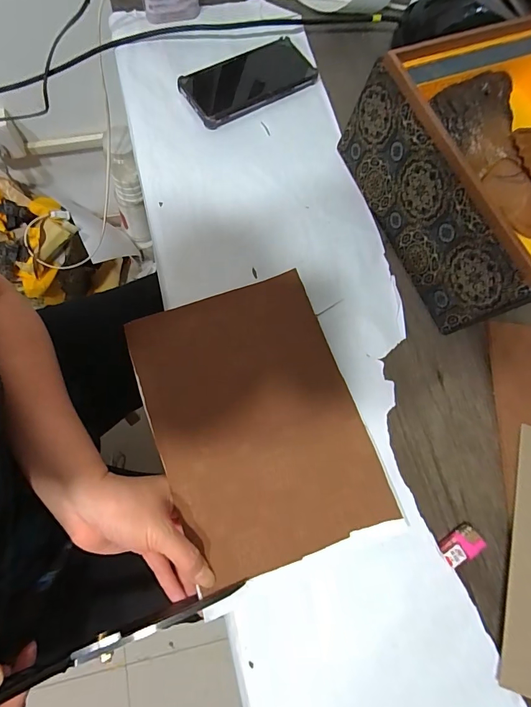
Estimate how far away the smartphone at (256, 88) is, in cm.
47.6
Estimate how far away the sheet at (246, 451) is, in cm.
36.1
